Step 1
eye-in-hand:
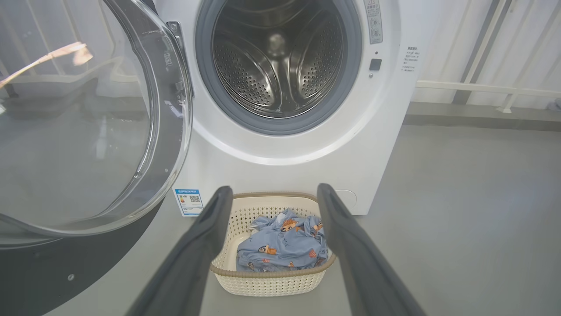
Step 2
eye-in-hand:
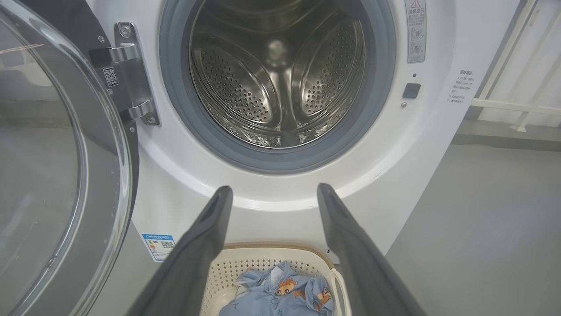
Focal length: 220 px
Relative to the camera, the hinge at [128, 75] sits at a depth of 10.3 inches.
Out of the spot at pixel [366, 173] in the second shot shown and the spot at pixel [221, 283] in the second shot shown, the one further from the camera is the spot at pixel [221, 283] in the second shot shown.
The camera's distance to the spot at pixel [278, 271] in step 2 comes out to 17.6 inches.
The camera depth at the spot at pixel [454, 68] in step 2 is 11.2 inches.
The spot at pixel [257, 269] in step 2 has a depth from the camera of 18.5 inches.
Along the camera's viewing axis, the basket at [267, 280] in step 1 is 15.8 inches out.
